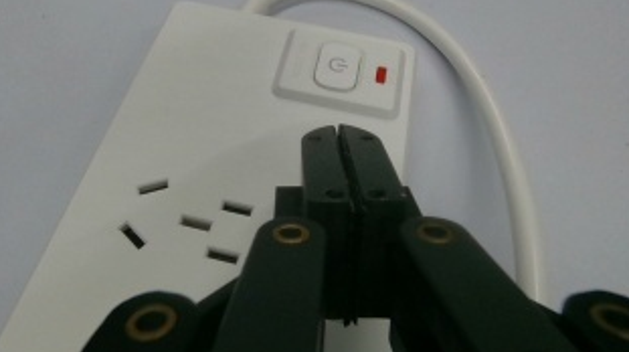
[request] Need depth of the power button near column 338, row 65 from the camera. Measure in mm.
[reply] It's about 138 millimeters away.
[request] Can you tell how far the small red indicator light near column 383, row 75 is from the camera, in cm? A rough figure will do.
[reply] 14 centimeters.
